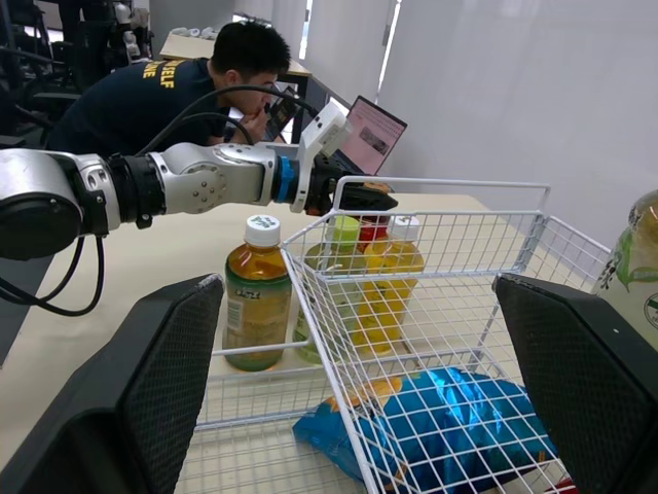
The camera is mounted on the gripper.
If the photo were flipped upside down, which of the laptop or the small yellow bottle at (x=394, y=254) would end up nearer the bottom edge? the laptop
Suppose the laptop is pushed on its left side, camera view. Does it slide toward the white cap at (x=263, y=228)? no
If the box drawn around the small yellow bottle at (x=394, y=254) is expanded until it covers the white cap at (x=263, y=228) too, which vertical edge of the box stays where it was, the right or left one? right
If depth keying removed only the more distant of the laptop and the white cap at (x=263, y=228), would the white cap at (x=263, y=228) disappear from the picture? no
